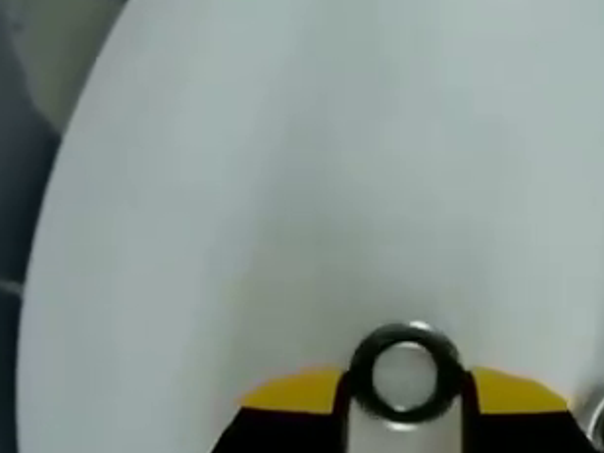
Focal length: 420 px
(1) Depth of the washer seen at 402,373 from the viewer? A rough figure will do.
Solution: 13 cm
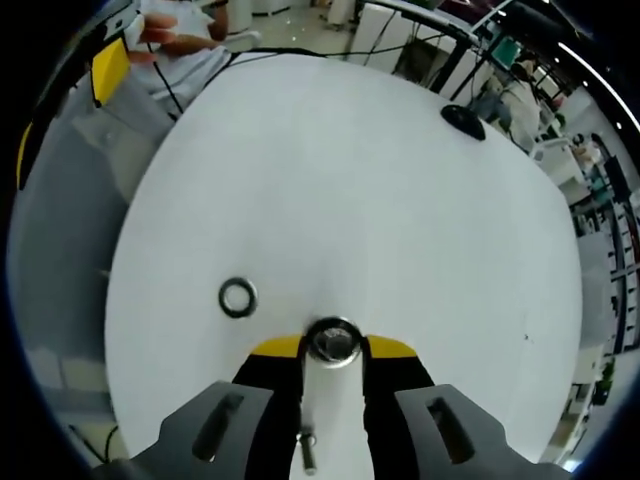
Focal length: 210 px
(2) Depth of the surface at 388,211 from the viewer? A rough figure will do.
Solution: 22 cm
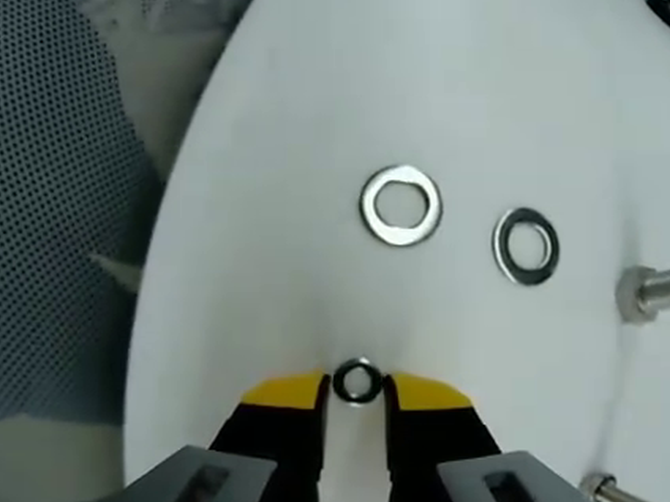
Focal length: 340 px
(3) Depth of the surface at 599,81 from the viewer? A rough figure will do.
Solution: 15 cm
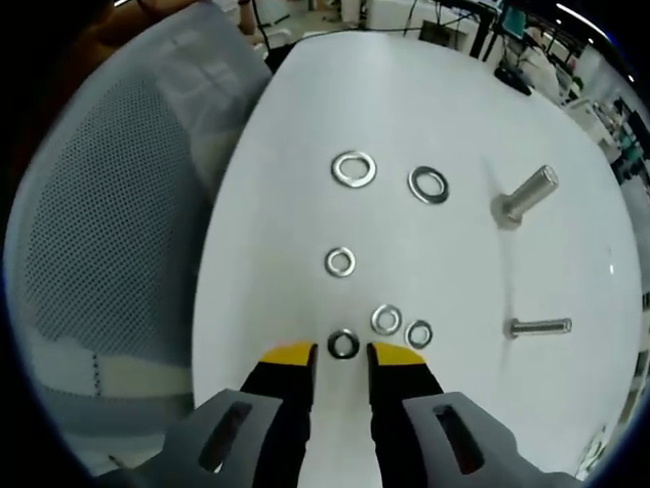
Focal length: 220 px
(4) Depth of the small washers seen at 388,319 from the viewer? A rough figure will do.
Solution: 13 cm
